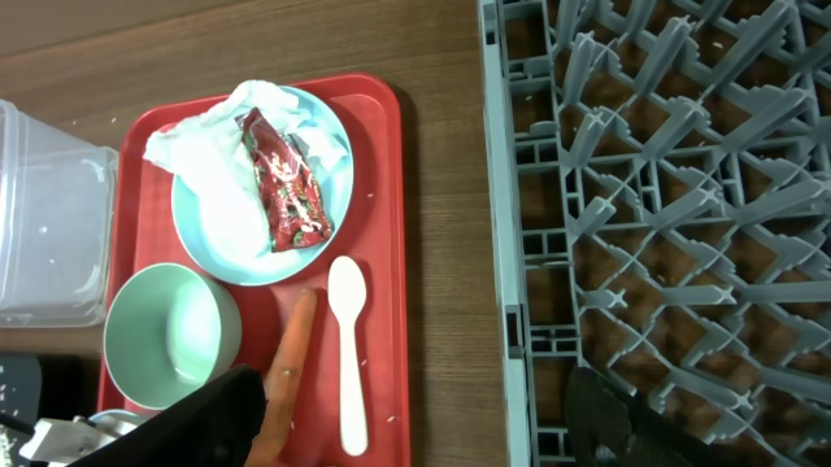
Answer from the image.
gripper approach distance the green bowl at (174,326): 25.1 centimetres.
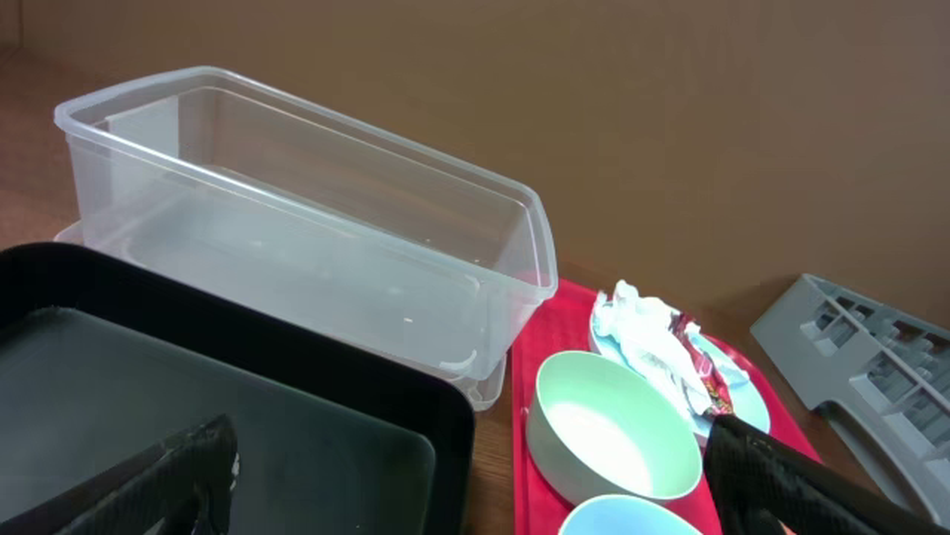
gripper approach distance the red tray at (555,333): 31.7 centimetres.
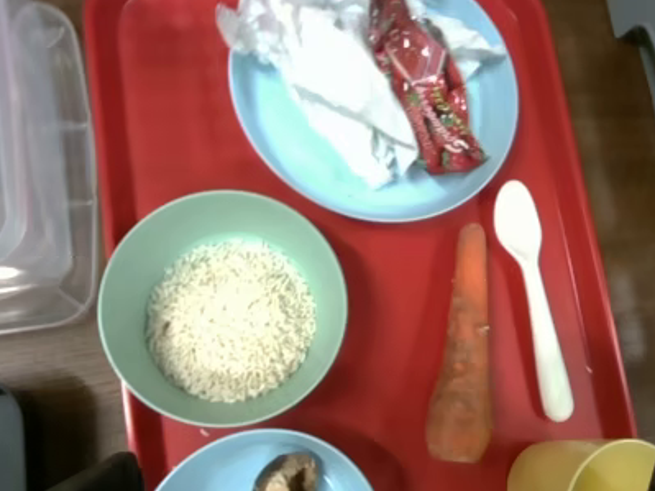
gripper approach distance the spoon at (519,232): 26.4 centimetres.
